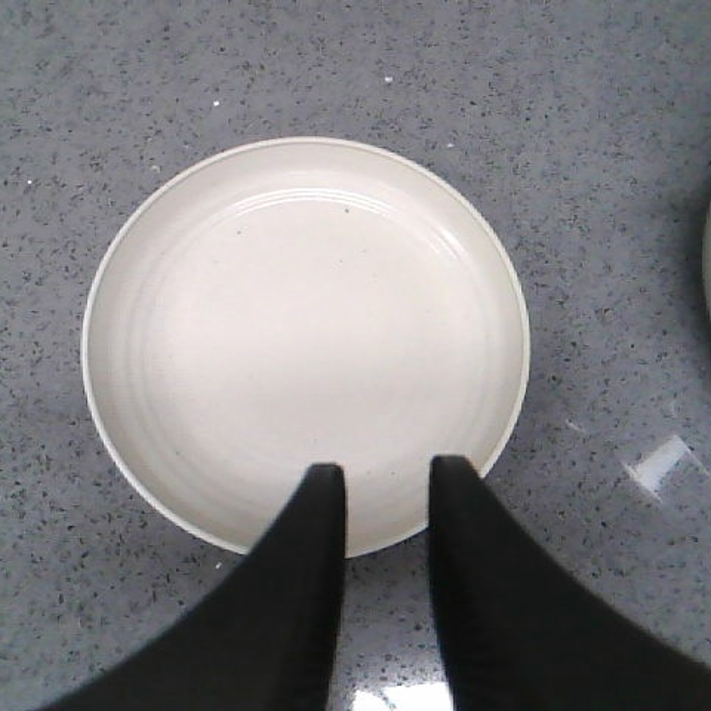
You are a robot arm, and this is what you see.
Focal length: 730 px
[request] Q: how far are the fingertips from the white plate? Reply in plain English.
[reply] 24.1 cm, roughly.
